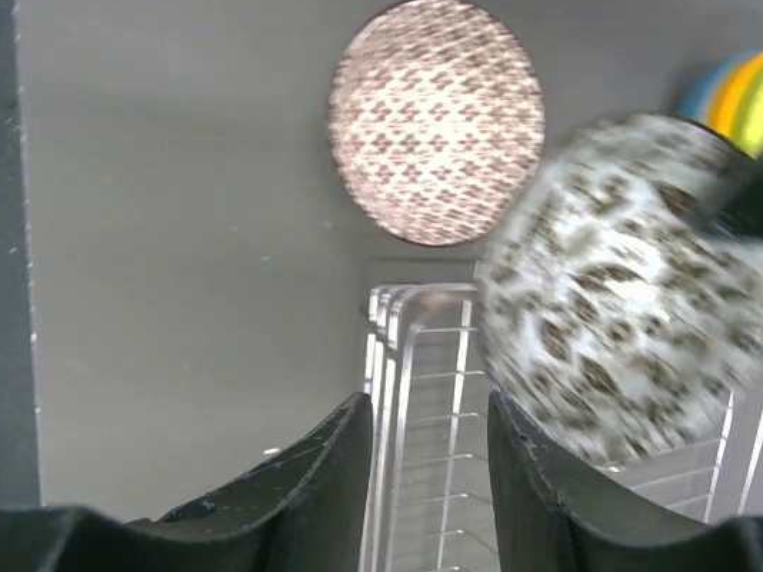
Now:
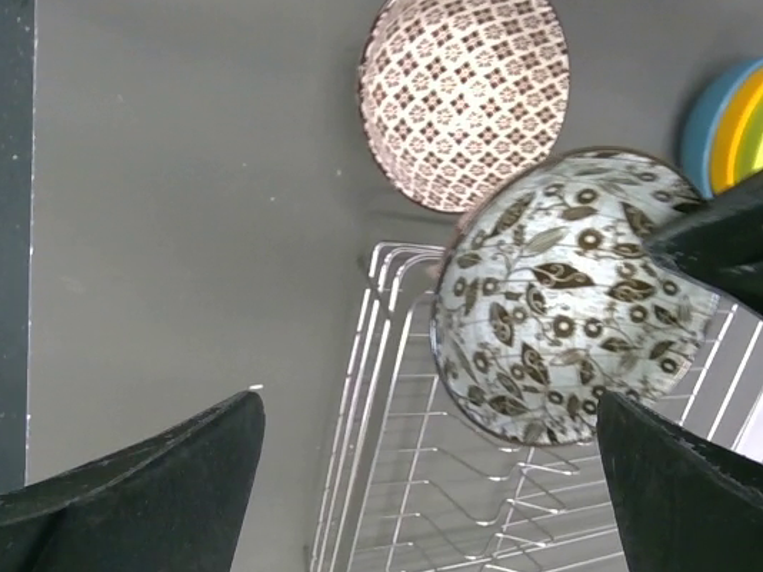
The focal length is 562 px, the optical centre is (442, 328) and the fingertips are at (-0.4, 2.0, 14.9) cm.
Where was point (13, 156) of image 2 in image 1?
[11, 249]
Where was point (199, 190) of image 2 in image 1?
[192, 259]
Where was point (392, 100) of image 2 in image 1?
[370, 147]
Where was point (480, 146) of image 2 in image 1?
[464, 179]
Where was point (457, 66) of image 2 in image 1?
[430, 107]
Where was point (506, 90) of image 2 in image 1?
[481, 122]
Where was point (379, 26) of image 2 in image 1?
[342, 76]
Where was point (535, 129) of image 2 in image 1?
[515, 154]
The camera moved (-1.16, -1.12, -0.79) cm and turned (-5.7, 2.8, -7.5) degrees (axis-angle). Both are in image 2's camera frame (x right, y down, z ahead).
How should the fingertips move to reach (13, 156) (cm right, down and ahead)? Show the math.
Same point in image 1: (11, 249)
Lens distortion: small
Without the rotation = (11, 249) rotated by (5.7, -2.8, 7.5) degrees = (-27, 125)
Parallax in x = -27 - 13 = -40 px
Pixels from centre = -27 - 442 = -469 px
Depth = (focal length × move right - pixels from centre × move ahead) / parallax = (562 × (-1.16) - (-469) × (-0.79)) / (-40) = (-651.92 - 370.51) / (-40) = -1022.43 / (-40) = 25.6 cm
Right of the camera ≈ -19.9 cm
Down from the camera ≈ -7.9 cm
Offset = (right, down, depth) - fingertips = (-19.9, -7.9, 25.6) - (-0.4, 2.0, 14.9) = (-19.5, -9.9, 10.7) cm
Between the fingers? no
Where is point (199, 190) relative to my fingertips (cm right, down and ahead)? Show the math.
Same point in image 1: (192, 259)
Lens distortion: small
Without the rotation = (192, 259) rotated by (5.7, -2.8, 7.5) degrees = (168, 164)
Parallax in x = 168 - 199 = -31 px
Pixels from centre = 168 - 442 = -274 px
Depth = (focal length × move right - pixels from centre × move ahead) / parallax = (562 × (-1.16) - (-274) × (-0.79)) / (-31) = (-651.92 - 216.46) / (-31) = -868.38 / (-31) = 28.0 cm
Right of the camera = (x - centre x) × depth / focal length = (199 - 442) × 28.0 / 562 = -12.1 cm
Down from the camera = (y - centre y) × depth / focal length = (190 - 328) × 28.0 / 562 = -6.9 cm
Offset = (right, down, depth) - fingertips = (-12.1, -6.9, 28.0) - (-0.4, 2.0, 14.9) = (-11.7, -8.9, 13.1) cm
Between the fingers? no
